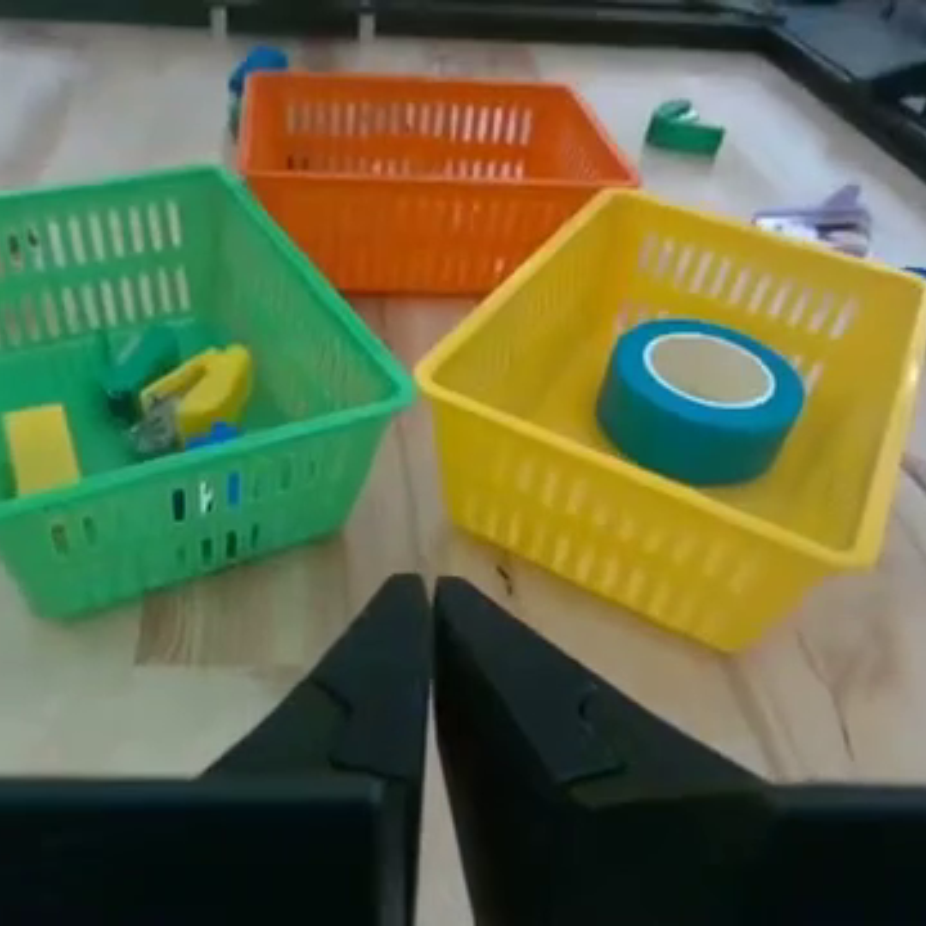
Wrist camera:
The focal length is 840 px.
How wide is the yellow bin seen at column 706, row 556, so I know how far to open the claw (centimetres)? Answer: Looks like 11.3 cm.
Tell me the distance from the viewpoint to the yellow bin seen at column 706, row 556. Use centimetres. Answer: It's 19.4 cm away.
